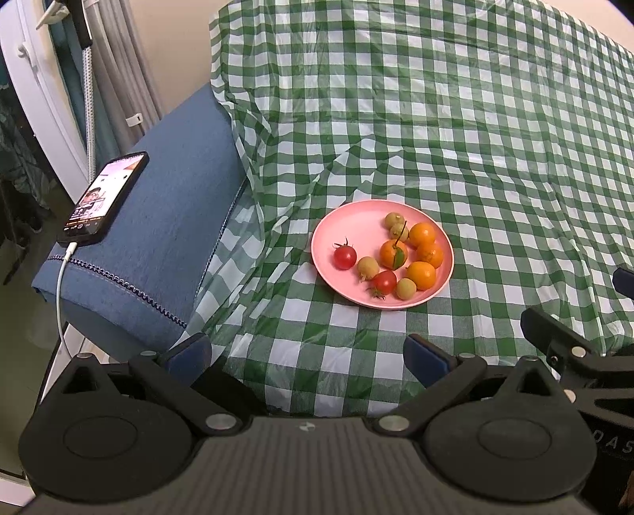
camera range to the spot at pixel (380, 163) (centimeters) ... 55
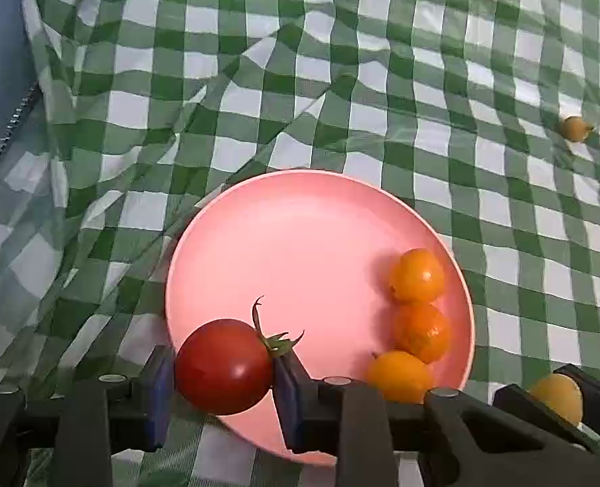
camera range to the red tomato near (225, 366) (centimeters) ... 13
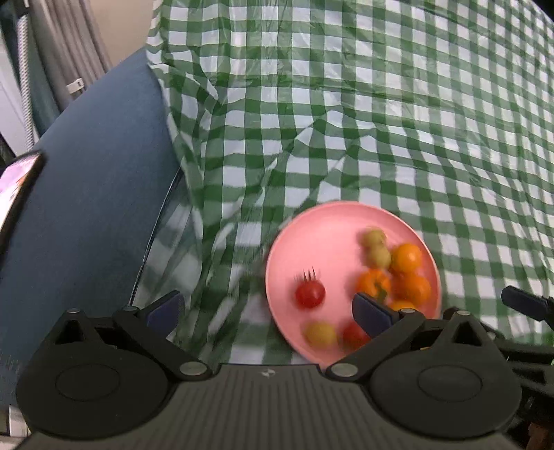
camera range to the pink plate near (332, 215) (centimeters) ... 30
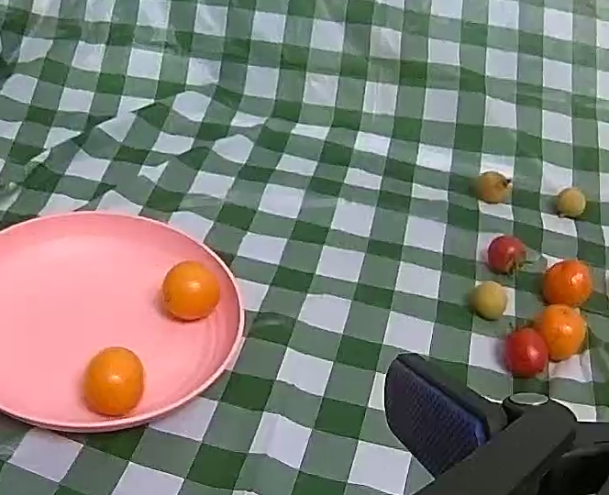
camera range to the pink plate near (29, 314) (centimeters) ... 43
